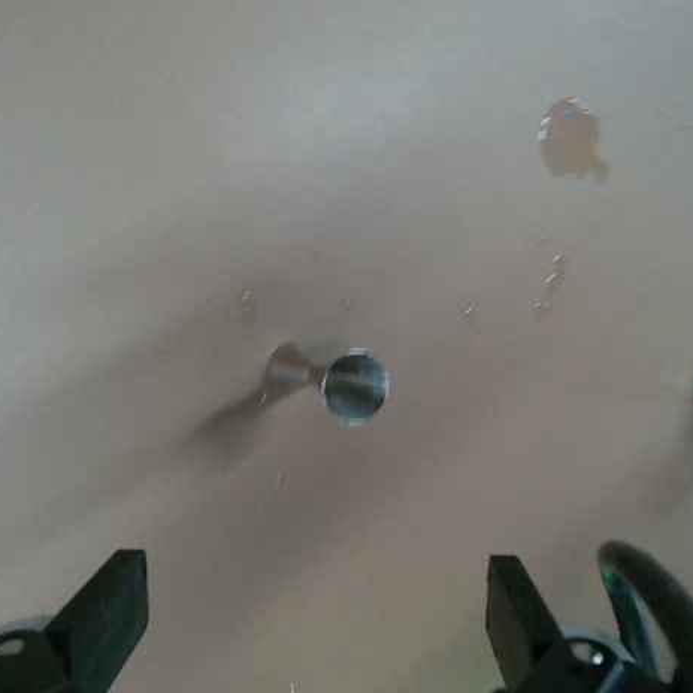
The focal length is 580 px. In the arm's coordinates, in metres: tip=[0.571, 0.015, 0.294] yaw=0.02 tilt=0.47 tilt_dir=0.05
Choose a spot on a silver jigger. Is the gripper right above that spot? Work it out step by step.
Silver jigger: at (351, 381)
Going straight down, the gripper lands at: (159, 423)
Offset right in the image ~ 0.110 m
Offset up in the image ~ 0.034 m
Image right, in the arm's axes = (cos(yaw), sin(yaw)) = (cos(0.02), sin(0.02)) = (1.000, 0.020)
Image up, in the arm's axes = (-sin(yaw), cos(yaw)) = (-0.020, 1.000)
Move = offset right * image right + offset up * image up = 0.110 * (1.000, 0.020) + 0.034 * (-0.020, 1.000) = (0.109, 0.036) m
Target = tip + move = (0.571, 0.015) + (0.109, 0.036) = (0.680, 0.051) m
Distance to move = sqrt(0.109**2 + 0.036**2) = 0.115 m
Lined up (within 0.02 m)? 0.115 >= 0.02, so no
